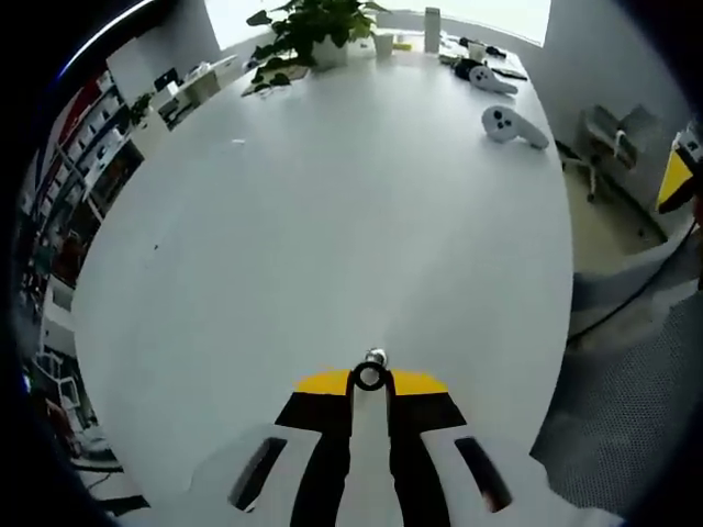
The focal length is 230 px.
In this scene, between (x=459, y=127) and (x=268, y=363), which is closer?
(x=268, y=363)

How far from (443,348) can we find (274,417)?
172mm

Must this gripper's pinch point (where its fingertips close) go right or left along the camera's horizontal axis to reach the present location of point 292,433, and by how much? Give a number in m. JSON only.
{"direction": "left", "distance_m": 0.021}

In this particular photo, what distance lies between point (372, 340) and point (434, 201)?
0.170m

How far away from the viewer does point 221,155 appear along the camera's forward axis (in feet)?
1.170

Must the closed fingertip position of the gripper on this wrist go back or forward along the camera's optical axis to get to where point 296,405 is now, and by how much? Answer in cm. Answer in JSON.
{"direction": "back", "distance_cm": 5.2}

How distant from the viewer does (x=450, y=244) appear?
23.3 cm

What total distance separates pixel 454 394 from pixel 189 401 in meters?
0.289

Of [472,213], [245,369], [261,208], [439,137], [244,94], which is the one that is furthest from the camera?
[244,94]

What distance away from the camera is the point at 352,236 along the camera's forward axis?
0.246 m

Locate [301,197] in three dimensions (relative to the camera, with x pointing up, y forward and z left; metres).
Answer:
(0.090, 0.277, 0.082)

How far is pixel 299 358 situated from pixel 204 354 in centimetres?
12.1

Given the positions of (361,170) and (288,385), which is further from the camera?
(361,170)

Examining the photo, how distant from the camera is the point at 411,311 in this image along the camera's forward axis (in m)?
0.208

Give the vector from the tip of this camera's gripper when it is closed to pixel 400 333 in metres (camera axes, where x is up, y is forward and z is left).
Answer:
(-0.007, 0.077, -0.033)

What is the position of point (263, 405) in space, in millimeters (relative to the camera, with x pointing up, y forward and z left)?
(-133, 180, 100)

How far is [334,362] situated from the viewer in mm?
195

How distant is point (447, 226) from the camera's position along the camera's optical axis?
0.793ft

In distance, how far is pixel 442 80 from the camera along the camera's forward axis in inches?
16.73

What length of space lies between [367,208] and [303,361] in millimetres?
177

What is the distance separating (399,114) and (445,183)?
189 millimetres

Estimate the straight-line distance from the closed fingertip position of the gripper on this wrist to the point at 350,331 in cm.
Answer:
8.3

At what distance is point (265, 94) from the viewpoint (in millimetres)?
475

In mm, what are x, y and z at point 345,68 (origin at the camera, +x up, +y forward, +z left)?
(598, 504, 63)

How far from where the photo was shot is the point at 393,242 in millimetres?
239

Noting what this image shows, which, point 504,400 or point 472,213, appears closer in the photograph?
point 504,400

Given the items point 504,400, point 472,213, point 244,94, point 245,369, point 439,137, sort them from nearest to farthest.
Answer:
point 504,400
point 245,369
point 472,213
point 439,137
point 244,94
